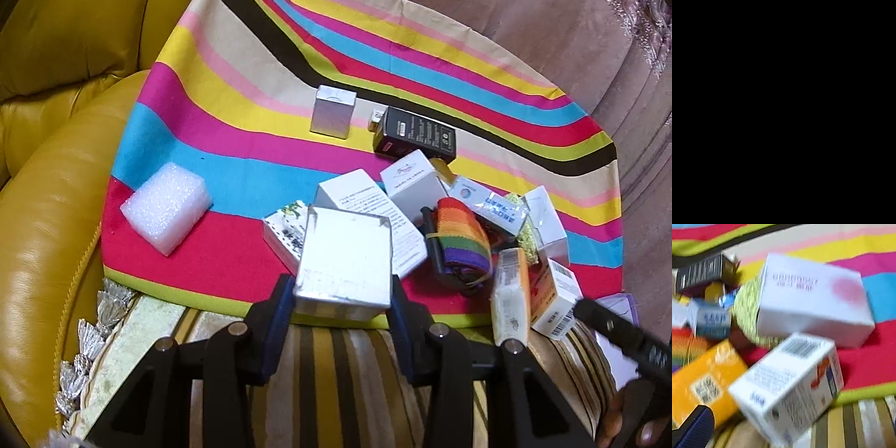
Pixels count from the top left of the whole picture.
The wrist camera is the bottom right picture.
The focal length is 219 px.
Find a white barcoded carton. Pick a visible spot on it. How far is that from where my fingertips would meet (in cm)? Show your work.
Where the fingertips would meet: at (806, 403), depth: about 12.9 cm
White barcoded carton: at (790, 385), depth: about 11.8 cm
Forward = object depth - fingertip depth = 11.8 - 12.9 = -1.1 cm
Right of the fingertips: about -0.9 cm
Down from the fingertips: about -1.4 cm
Total distance = sqrt(forward^2 + right^2 + down^2) = sqrt((-1.1)^2 + (-0.9)^2 + (-1.4)^2) = 2.0 cm
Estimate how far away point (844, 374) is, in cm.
16.9
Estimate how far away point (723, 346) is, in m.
0.165
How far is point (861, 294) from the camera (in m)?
0.172
